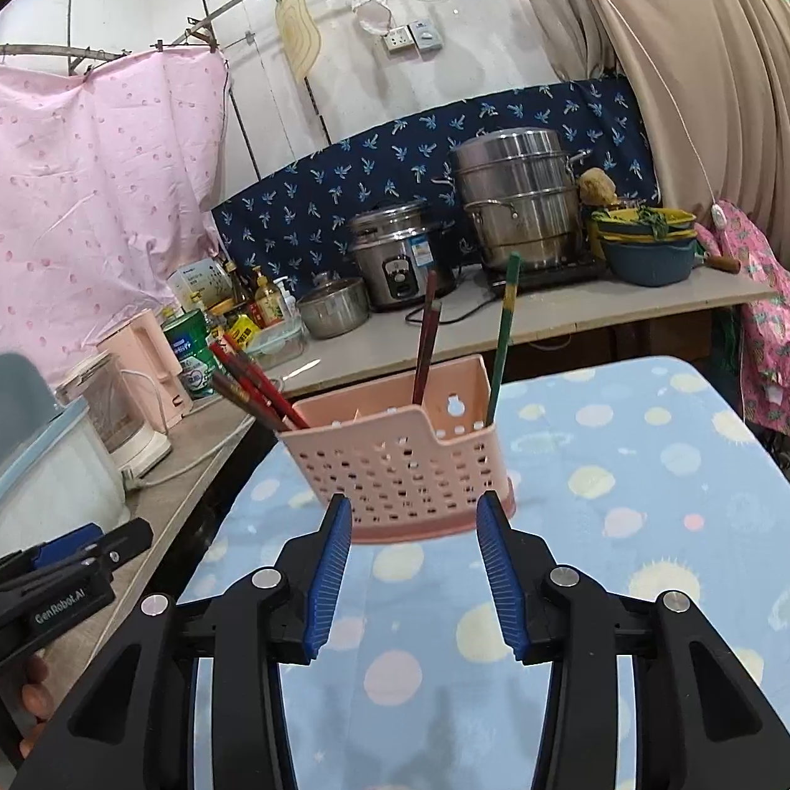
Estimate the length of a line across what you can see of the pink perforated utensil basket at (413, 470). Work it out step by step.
Actual size ≈ 15.9 cm
Edges: (376, 380), (416, 539)
Size in pixels = √((416 - 376)² + (539 - 380)²) = 164 px
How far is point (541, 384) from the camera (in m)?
0.535
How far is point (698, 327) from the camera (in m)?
0.678
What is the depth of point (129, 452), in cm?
54.5
